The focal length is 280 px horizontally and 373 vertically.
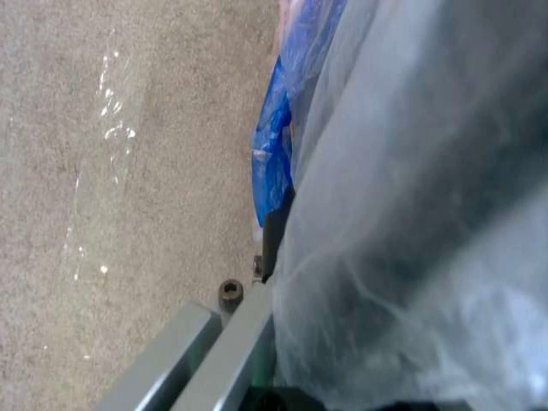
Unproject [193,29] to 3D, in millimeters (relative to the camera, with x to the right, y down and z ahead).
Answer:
(-81, -135, 283)

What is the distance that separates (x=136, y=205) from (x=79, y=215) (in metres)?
0.054

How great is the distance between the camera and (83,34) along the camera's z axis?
0.867ft

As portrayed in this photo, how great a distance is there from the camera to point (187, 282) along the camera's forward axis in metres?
0.302

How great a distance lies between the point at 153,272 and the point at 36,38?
0.198 m

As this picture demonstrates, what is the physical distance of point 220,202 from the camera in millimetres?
303

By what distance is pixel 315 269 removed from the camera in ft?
0.240

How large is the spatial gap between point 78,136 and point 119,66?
0.065 m

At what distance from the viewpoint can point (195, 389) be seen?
0.066 metres

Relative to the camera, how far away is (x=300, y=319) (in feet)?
0.253

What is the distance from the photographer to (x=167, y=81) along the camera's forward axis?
11.13 inches

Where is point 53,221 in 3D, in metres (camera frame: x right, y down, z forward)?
(-0.216, 0.012, 0.272)

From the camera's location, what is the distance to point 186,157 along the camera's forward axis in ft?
0.959

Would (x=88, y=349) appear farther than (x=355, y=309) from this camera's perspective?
Yes

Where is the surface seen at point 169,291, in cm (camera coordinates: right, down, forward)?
(-11.2, 7.0, 29.9)

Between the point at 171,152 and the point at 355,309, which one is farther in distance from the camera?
the point at 171,152

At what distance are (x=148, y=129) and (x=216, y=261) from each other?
0.125 meters

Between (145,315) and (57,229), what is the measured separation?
0.349 ft

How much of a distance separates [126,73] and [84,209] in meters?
0.110

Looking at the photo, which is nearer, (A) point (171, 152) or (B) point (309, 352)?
(B) point (309, 352)

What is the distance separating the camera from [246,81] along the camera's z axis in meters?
0.299
